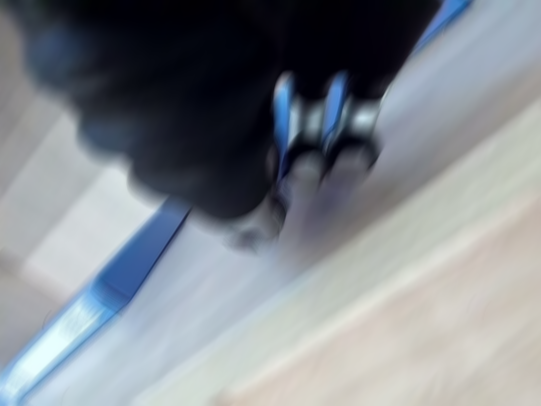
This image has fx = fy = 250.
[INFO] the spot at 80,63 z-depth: 0.041 m
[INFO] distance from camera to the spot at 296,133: 0.131 m
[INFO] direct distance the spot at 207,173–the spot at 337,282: 0.064 m
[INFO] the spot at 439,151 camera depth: 0.093 m
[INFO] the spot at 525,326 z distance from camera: 0.087 m
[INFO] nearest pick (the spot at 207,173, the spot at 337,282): the spot at 207,173
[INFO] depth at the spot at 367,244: 0.091 m
